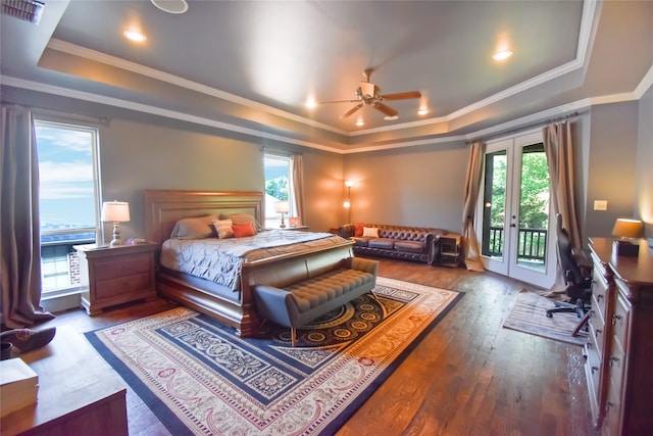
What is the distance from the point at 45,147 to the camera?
3.58 metres

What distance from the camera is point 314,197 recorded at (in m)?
7.18

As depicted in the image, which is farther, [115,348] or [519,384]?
[115,348]

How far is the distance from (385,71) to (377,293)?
2.92m

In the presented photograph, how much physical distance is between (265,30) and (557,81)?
3407 mm

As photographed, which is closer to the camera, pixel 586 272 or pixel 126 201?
pixel 586 272

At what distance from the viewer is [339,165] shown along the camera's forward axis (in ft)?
26.0

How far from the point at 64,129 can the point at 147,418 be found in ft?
11.9

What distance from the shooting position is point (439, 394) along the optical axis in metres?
2.13

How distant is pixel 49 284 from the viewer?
369 centimetres

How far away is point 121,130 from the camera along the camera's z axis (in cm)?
405

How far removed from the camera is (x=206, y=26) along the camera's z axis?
8.71ft

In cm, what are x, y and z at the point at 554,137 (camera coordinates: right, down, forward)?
(324, -115, 427)

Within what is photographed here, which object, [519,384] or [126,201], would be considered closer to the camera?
[519,384]

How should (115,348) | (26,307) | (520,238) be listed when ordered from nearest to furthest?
(115,348) → (26,307) → (520,238)

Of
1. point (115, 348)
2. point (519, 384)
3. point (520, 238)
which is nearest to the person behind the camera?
point (519, 384)

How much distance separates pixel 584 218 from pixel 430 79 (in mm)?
2728

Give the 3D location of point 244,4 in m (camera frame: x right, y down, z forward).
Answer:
(-0.64, -1.67, 2.36)

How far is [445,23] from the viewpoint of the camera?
2607 mm

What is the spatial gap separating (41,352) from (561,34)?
4337 millimetres

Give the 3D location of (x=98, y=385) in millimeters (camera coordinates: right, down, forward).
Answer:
(-896, 658, 1181)

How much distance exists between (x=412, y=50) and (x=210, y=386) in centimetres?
355

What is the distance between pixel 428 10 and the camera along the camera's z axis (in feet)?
7.92
